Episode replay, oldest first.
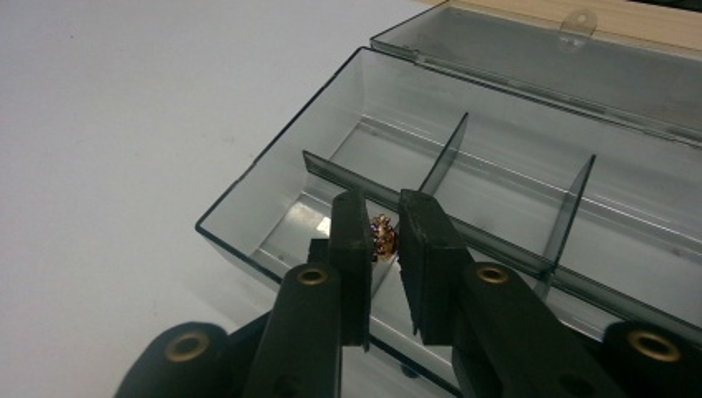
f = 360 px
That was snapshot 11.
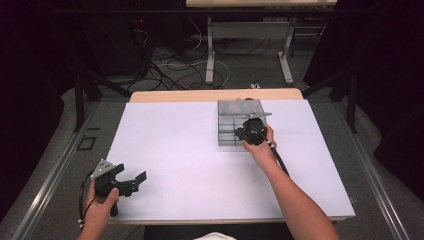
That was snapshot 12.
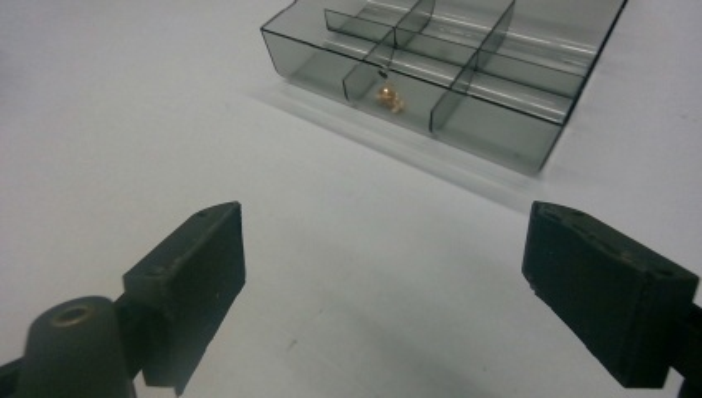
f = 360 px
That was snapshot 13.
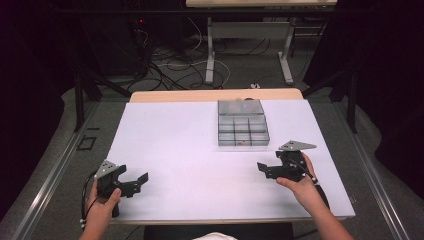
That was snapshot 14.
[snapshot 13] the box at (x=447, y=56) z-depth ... 251mm
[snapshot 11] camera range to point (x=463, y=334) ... 70mm
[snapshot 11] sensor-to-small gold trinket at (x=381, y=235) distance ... 96mm
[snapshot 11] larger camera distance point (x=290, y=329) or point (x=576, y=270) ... point (x=576, y=270)
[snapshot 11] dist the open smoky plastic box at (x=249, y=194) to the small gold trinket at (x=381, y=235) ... 77mm
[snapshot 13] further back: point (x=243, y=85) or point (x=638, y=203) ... point (x=243, y=85)
